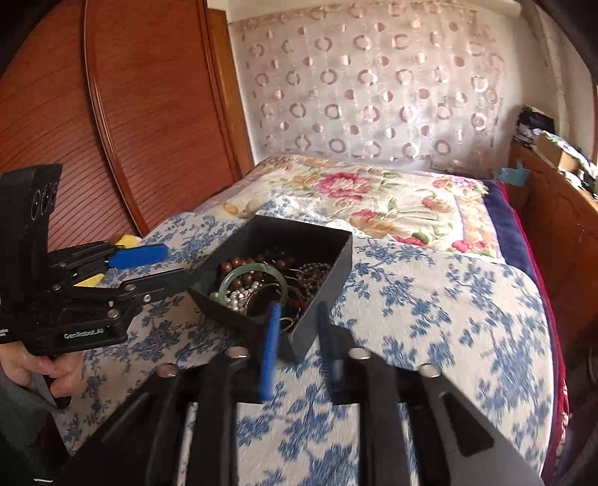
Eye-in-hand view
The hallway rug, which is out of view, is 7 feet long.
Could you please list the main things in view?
Bed, open box of jewelry, grippers, hand, curtain, wooden furniture
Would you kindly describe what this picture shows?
A dark open box of beads and bangles sits on a floral-covered bed, with a hand-held gripper reaching in from the left and black gripper jaws in the foreground.
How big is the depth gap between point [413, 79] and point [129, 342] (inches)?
40.4 in.
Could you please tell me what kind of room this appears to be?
A bedroom
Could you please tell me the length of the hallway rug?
7 feet
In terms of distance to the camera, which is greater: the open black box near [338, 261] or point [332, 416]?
The open black box near [338, 261].
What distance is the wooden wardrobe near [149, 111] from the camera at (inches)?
27.8 in.
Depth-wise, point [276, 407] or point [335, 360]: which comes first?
Point [335, 360].
